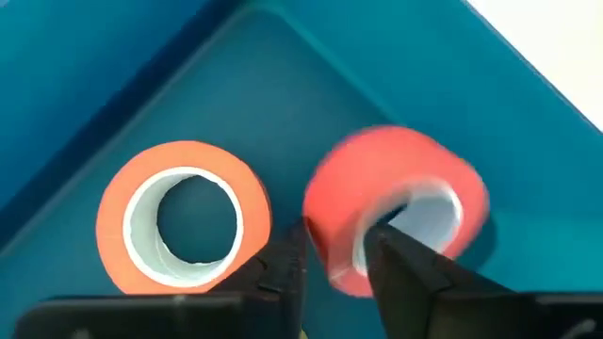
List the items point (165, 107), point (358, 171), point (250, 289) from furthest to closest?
point (165, 107) > point (358, 171) > point (250, 289)

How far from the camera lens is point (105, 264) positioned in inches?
3.95

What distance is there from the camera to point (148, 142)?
0.126 m

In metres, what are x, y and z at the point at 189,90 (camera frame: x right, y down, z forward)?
(-0.048, -0.035, 0.128)

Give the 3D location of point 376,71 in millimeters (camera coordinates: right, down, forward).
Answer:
(29, -40, 120)

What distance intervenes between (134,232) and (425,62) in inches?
4.42

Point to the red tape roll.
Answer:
[396,212]

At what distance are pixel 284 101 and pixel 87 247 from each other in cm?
10.2

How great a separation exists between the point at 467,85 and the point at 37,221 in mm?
167

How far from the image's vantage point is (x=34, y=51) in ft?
0.261

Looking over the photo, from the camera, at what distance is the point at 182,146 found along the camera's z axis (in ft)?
0.344

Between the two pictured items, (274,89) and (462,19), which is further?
(274,89)

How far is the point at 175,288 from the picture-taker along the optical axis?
0.335ft

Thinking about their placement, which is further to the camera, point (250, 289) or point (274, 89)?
point (274, 89)

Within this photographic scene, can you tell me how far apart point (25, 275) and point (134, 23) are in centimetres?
10.9

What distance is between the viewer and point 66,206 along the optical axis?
12.3cm

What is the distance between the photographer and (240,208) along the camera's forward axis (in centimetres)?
10.4

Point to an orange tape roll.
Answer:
(184, 217)

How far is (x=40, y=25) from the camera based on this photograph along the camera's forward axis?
76mm
